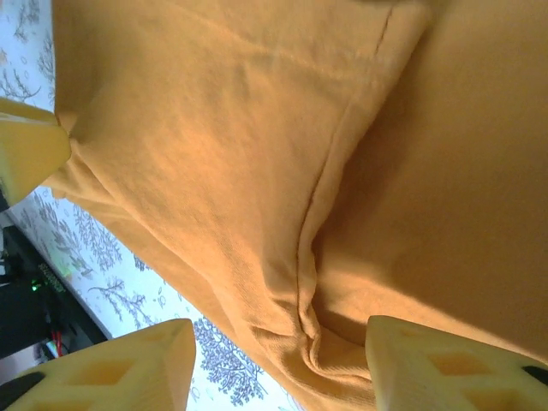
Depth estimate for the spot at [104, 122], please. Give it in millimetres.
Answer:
163 millimetres
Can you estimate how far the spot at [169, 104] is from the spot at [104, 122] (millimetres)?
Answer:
43 millimetres
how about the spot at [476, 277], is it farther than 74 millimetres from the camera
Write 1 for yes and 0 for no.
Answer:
1
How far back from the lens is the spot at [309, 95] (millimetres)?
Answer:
106 millimetres
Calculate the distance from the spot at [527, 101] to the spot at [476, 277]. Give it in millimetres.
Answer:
54 millimetres
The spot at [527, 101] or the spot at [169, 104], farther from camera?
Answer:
The spot at [169, 104]
